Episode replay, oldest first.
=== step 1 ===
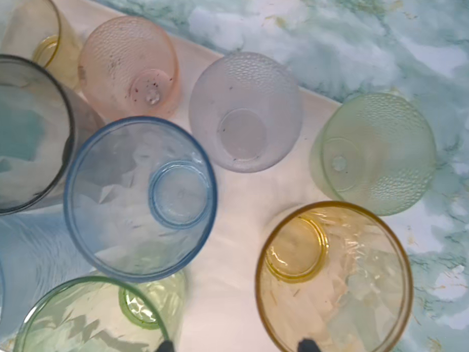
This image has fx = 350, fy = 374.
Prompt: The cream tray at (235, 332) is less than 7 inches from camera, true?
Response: no

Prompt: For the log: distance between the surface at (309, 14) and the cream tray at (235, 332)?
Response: 11 inches

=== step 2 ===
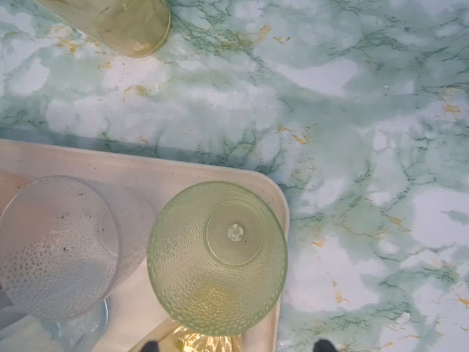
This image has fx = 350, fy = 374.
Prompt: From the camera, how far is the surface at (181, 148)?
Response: 12 inches

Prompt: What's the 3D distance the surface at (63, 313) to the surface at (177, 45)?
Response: 8 inches

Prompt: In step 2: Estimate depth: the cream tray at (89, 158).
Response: 12 inches

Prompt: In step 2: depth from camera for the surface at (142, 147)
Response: 12 inches

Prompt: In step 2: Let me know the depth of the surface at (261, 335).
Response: 11 inches

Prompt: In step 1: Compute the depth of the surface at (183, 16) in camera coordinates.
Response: 13 inches

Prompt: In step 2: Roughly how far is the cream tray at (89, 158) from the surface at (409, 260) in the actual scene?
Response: 11 inches

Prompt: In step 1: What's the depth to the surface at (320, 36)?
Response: 13 inches

